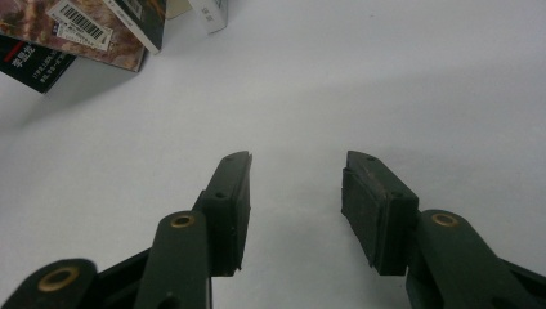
**Who's farther from the camera here, pixel (215, 75) or pixel (129, 45)?
1. pixel (215, 75)
2. pixel (129, 45)**
2. pixel (129, 45)

**Is pixel (262, 94) less than 9 cm from the camera?
1. No
2. Yes**
1. No

**Farther one, pixel (18, 155) or pixel (529, 250)?
1. pixel (529, 250)
2. pixel (18, 155)**
2. pixel (18, 155)

**Is pixel (394, 268) nearer the camera than pixel (74, 90), or is it the reverse?
1. pixel (74, 90)
2. pixel (394, 268)**
2. pixel (394, 268)

